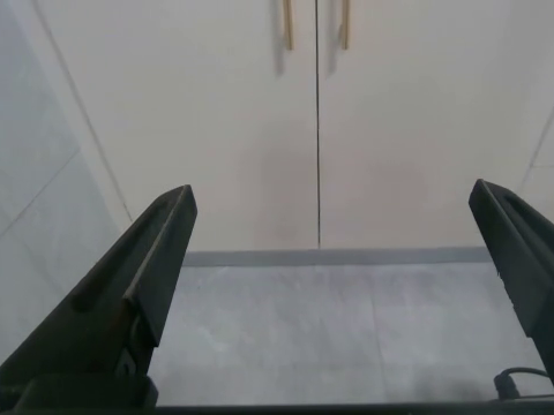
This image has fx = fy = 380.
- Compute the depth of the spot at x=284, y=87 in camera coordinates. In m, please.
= 0.640
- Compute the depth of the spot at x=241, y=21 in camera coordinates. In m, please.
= 0.577
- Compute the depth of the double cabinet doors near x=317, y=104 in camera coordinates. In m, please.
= 0.656
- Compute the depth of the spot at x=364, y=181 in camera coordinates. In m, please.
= 0.758
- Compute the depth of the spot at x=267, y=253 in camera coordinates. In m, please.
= 0.972
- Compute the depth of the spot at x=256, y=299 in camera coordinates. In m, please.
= 0.941
